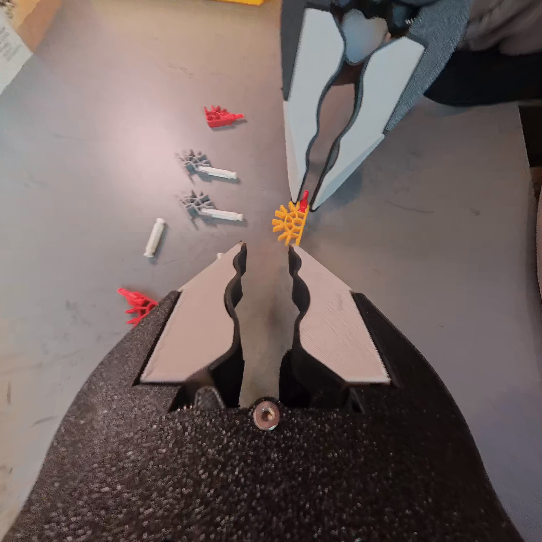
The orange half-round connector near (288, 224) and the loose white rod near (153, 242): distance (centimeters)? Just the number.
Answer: 10.6
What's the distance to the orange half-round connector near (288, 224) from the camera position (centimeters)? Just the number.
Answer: 17.2
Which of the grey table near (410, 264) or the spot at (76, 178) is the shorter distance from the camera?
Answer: grey table near (410, 264)
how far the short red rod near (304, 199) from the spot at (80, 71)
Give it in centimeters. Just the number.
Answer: 30.3
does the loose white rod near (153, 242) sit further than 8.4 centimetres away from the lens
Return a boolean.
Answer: True
